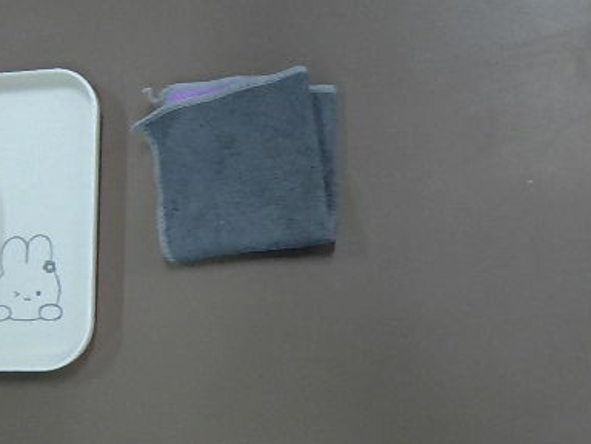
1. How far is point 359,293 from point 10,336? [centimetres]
26.0 centimetres
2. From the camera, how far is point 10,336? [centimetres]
53.6 centimetres
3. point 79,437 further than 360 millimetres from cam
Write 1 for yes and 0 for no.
1
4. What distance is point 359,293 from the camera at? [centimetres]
48.0 centimetres
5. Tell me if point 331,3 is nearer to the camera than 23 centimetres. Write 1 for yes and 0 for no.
0
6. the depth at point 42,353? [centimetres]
52.7 centimetres
